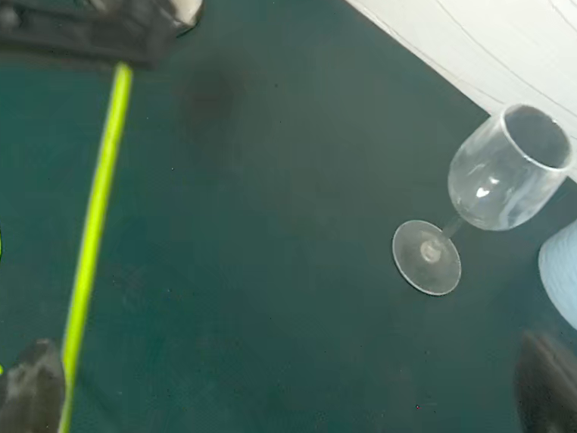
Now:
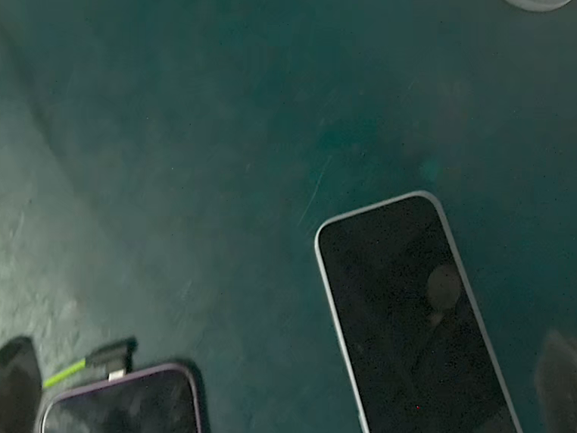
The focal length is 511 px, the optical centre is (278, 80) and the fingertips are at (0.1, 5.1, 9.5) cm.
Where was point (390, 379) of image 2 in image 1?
out of view
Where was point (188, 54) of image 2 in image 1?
[199, 387]
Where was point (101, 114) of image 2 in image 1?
out of view
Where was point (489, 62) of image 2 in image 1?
[419, 345]
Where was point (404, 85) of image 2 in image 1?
[367, 378]
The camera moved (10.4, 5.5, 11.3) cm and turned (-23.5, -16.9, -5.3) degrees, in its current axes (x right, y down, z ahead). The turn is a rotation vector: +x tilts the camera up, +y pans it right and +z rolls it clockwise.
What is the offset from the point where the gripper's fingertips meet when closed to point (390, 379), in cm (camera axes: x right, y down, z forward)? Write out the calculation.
Same point in image 1: out of view, so can't triangulate
Depth ≈ 25.5 cm
Right of the camera ≈ 5.6 cm
Down from the camera ≈ 13.9 cm
From the fingertips = (right, down, depth) - fingertips = (5.6, 13.9, 25.5) - (0.1, 5.1, 9.5) = (5.5, 8.8, 16.0) cm
Would the fingertips close on that exact spot? no
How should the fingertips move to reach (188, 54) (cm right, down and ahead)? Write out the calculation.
Same point in image 1: (199, 387)
Lens distortion: small
Corrected for the turn = (199, 387) rotated by (23.5, 16.9, 5.3) degrees = (338, 145)
Parallax in x = 338 - 188 = 150 px
Pixels from centre = 338 - 278 = 60 px
Depth = (focal length × move right - pixels from centre × move ahead) / parallax = (511 × 10.4 - 60 × 11.3) / 150 = (5314.4 - 678) / 150 = 4636.4 / 150 = 30.9 cm
Right of the camera ≈ -5.5 cm
Down from the camera ≈ -1.4 cm
From the fingertips = (right, down, depth) - fingertips = (-5.5, -1.4, 30.9) - (0.1, 5.1, 9.5) = (-5.6, -6.5, 21.4) cm
Would the fingertips close on that exact spot? no
